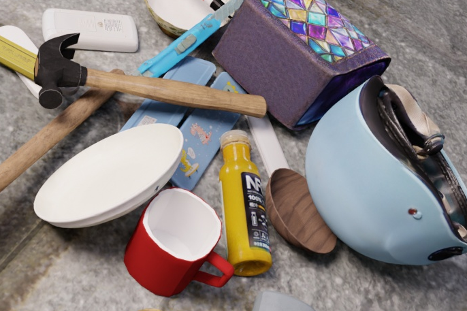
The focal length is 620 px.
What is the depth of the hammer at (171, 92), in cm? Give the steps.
Edge pixels: (40, 90), (265, 99)
Actual span across the line of sight ≈ 28.7 cm
Span in pixels = √((265 - 40)² + (99 - 90)²) = 225 px
Distance = focal length · actual span / span in pixels = 620 · 28.7 / 225 = 79.1 cm
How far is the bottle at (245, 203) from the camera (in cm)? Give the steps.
Edge pixels: (235, 130), (251, 276)
Actual span across the line of sight ≈ 18.4 cm
Span in pixels = √((251 - 235)² + (276 - 130)²) = 147 px
Distance = focal length · actual span / span in pixels = 620 · 18.4 / 147 = 77.6 cm
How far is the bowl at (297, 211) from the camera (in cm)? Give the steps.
Edge pixels: (276, 169), (321, 254)
Actual span across the line of sight ≈ 12.1 cm
Span in pixels = √((321 - 276)² + (254 - 169)²) = 96 px
Distance = focal length · actual span / span in pixels = 620 · 12.1 / 96 = 78.1 cm
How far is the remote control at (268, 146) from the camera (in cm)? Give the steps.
Edge pixels: (247, 116), (271, 174)
Actual span across the line of sight ≈ 8.8 cm
Span in pixels = √((271 - 247)² + (174 - 116)²) = 63 px
Distance = focal length · actual span / span in pixels = 620 · 8.8 / 63 = 86.6 cm
